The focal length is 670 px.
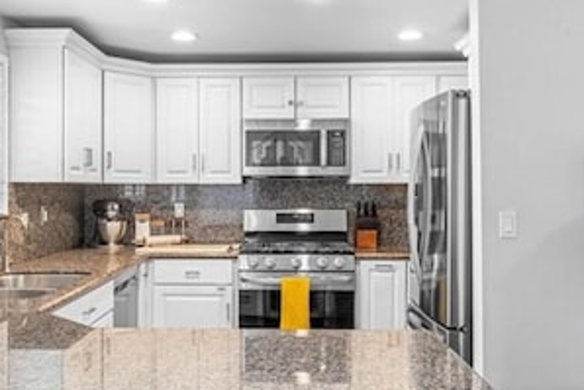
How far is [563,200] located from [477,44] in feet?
2.56

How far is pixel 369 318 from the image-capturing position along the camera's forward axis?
4.41 m

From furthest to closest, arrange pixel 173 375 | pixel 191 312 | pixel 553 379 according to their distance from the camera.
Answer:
pixel 191 312, pixel 553 379, pixel 173 375

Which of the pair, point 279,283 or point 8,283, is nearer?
point 8,283

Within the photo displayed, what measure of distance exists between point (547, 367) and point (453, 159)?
0.99m

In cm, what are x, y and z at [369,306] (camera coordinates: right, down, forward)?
(50, 73, 442)

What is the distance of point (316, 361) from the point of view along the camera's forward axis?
1616mm

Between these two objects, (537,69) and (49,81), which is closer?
(537,69)

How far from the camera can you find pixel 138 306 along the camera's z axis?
4.21 metres

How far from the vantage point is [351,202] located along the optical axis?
504 cm

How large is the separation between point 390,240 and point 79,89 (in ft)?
8.16

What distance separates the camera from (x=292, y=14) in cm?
364

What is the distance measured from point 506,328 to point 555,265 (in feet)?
1.14

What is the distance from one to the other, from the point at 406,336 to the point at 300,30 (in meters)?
2.50

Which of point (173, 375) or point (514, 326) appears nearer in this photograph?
point (173, 375)

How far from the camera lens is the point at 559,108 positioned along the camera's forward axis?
117 inches

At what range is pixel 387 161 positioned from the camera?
185 inches

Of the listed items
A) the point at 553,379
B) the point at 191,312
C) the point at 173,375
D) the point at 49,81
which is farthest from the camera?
the point at 191,312

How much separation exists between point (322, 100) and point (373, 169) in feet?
1.96

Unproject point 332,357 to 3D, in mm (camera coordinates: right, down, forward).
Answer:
(97, 400, 1659)

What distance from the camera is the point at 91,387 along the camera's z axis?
136cm

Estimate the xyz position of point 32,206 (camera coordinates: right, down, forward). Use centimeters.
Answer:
(-155, 7, 392)

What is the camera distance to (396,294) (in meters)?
4.40
